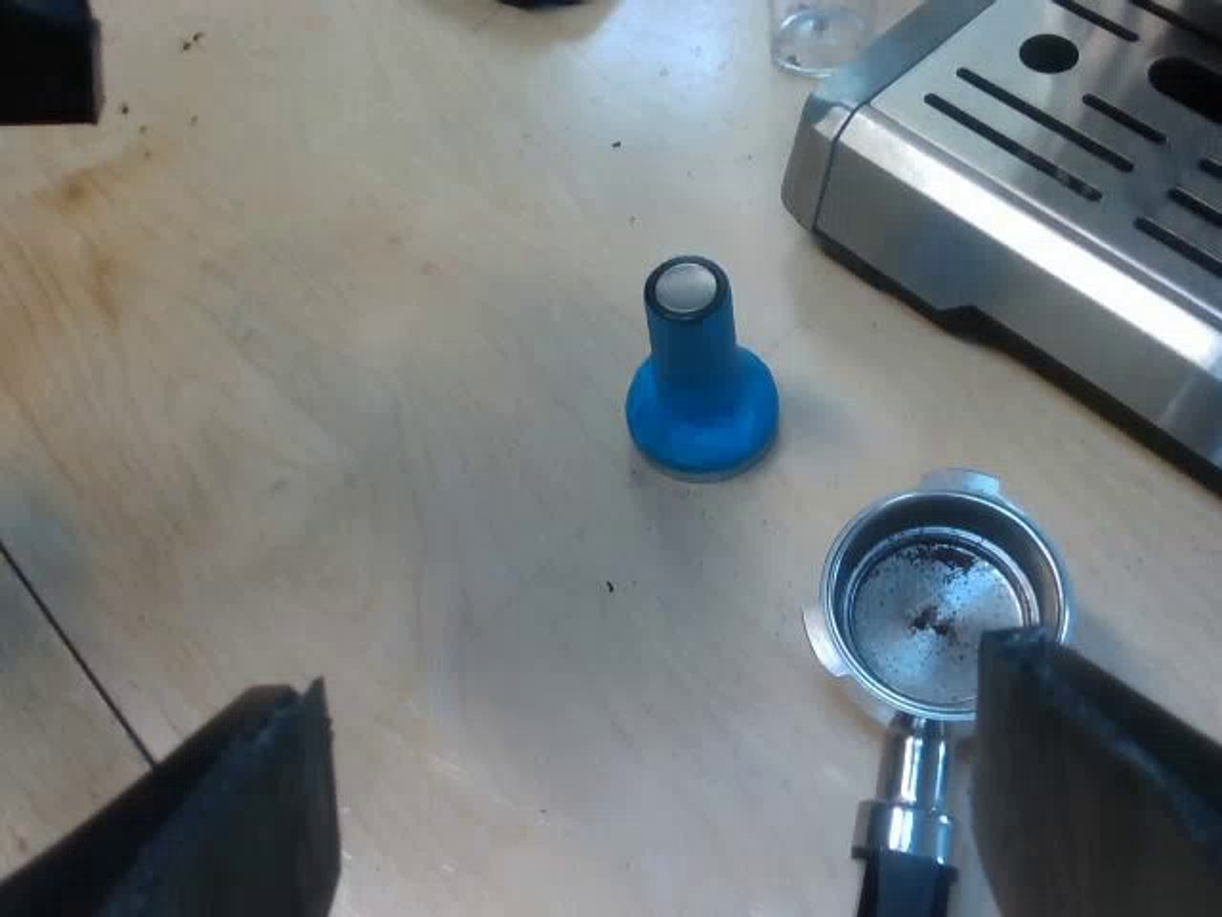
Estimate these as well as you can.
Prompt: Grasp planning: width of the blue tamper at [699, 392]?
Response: 4.3 cm

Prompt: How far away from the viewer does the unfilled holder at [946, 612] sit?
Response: 30.2 cm

